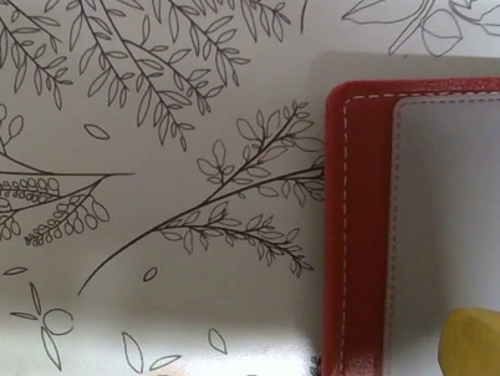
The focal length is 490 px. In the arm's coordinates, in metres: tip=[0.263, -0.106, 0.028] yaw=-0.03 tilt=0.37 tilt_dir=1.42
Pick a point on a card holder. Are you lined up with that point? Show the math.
Card holder: at (457, 181)
Spot straight below the gripper: (197, 302)
Error right in the picture: about 0.055 m
Error up in the picture: about 0.028 m
Picture right, in the arm's axes = (cos(yaw), sin(yaw)) = (cos(-0.03), sin(-0.03)) = (1.000, -0.030)
Picture up, in the arm's axes = (-sin(yaw), cos(yaw)) = (0.030, 1.000)
Move = error right * picture right + error up * picture up = 0.055 * (1.000, -0.030) + 0.028 * (0.030, 1.000) = (0.056, 0.026) m
Goal = tip + move = (0.263, -0.106) + (0.056, 0.026) = (0.319, -0.080) m
Length of the move = sqrt(0.056^2 + 0.026^2) = 0.062 m
Lined up (within 0.02 m)? 0.062 >= 0.02, so no
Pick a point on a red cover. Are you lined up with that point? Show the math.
Red cover: at (360, 106)
Spot straight below the gripper: (197, 302)
Error right in the picture: about 0.033 m
Error up in the picture: about 0.043 m
Picture right, in the arm's axes = (cos(yaw), sin(yaw)) = (cos(-0.03), sin(-0.03)) = (1.000, -0.030)
Picture up, in the arm's axes = (-sin(yaw), cos(yaw)) = (0.030, 1.000)
Move = error right * picture right + error up * picture up = 0.033 * (1.000, -0.030) + 0.043 * (0.030, 1.000) = (0.034, 0.042) m
Goal = tip + move = (0.263, -0.106) + (0.034, 0.042) = (0.297, -0.064) m
Length of the move = sqrt(0.034^2 + 0.042^2) = 0.054 m
Lined up (within 0.02 m)? 0.054 >= 0.02, so no
